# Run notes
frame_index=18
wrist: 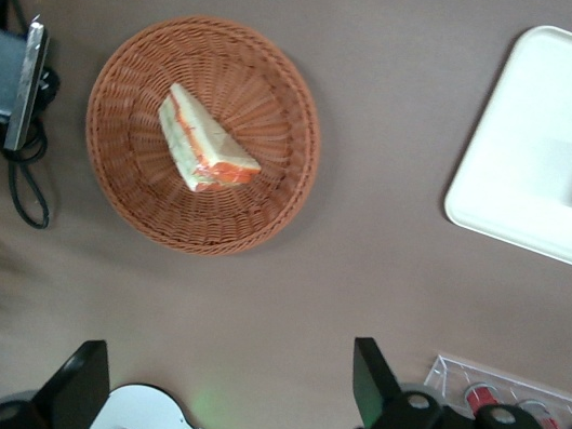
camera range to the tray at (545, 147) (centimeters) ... 53.9
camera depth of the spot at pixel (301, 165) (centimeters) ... 52.4
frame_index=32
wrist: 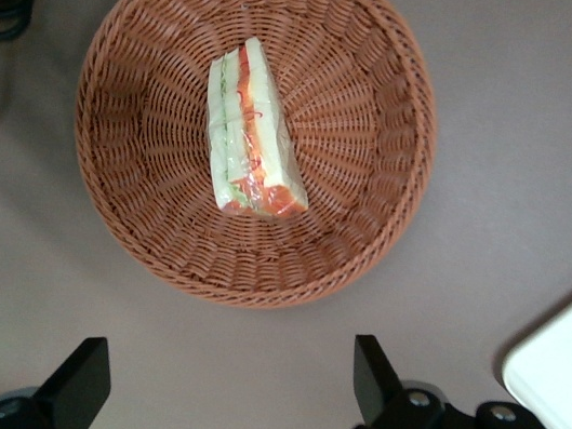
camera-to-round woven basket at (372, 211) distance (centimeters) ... 36.4
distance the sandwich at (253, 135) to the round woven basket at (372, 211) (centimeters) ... 13.3
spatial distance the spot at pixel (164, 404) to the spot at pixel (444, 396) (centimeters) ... 30.1
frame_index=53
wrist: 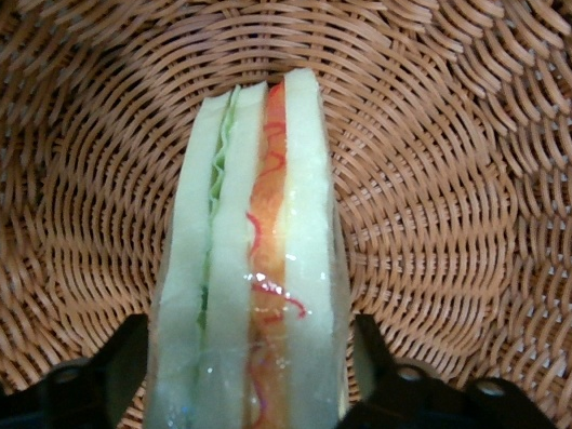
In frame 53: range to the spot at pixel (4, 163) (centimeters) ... 17.5
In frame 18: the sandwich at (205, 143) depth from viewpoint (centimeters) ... 46.1
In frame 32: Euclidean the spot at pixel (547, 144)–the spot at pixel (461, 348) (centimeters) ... 21.4
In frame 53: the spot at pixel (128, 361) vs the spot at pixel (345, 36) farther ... spot at pixel (345, 36)
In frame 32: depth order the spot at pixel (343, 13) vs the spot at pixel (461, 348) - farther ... spot at pixel (461, 348)
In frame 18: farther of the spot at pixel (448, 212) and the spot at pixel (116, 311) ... spot at pixel (116, 311)
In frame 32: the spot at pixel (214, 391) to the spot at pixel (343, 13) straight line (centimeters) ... 39.5
